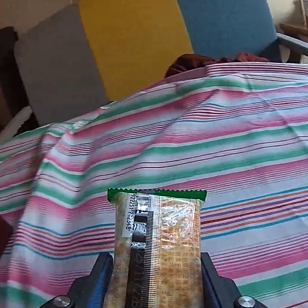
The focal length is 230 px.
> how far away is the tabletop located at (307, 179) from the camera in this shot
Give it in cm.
19 cm
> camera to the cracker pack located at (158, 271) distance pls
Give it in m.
0.09 m
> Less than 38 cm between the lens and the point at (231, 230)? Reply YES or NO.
YES
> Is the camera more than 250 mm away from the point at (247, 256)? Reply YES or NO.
NO
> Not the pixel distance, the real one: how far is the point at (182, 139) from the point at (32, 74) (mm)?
918 mm
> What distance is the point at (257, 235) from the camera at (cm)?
16 cm
